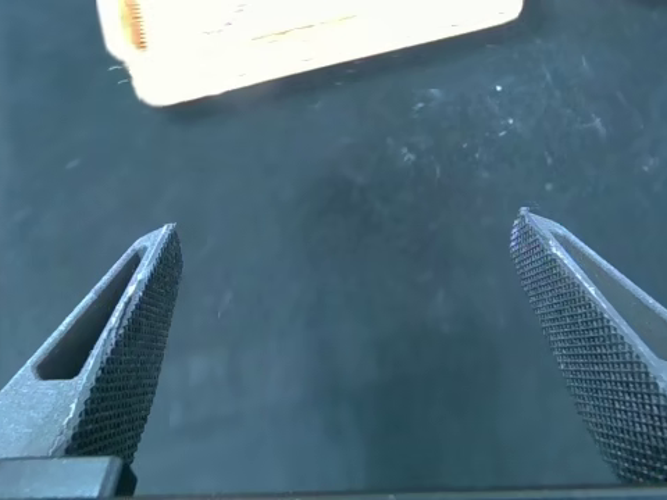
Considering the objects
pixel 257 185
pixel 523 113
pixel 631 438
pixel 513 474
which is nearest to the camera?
pixel 631 438

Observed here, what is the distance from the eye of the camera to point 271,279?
38.4 centimetres

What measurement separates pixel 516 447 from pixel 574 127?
0.296m

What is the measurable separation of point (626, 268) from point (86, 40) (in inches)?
22.11

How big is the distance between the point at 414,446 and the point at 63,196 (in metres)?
0.374

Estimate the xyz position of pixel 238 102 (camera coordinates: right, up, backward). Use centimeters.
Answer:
(-9.3, 14.4, -43.3)

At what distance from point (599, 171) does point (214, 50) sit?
14.34 inches

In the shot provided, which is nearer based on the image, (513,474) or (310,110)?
(513,474)

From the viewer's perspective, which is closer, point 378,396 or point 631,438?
point 631,438

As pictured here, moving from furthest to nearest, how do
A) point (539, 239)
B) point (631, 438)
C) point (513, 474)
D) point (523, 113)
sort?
point (523, 113)
point (513, 474)
point (539, 239)
point (631, 438)

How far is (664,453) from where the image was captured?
0.073 metres

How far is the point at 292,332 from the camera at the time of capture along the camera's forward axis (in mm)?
372

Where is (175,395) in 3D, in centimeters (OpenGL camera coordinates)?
(-12.7, -11.7, -35.4)

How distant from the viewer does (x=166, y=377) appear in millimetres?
357

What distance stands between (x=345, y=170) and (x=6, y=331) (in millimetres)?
325

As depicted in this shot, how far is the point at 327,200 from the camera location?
1.333ft

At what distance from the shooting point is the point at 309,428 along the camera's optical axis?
35.2cm

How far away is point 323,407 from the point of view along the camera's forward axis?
0.357m

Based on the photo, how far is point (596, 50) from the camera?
0.462 meters

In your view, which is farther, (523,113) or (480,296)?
(523,113)

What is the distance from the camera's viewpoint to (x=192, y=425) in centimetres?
34.8

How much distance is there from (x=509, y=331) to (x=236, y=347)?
0.226 meters

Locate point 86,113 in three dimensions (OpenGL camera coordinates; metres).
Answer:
(-0.242, 0.134, -0.425)
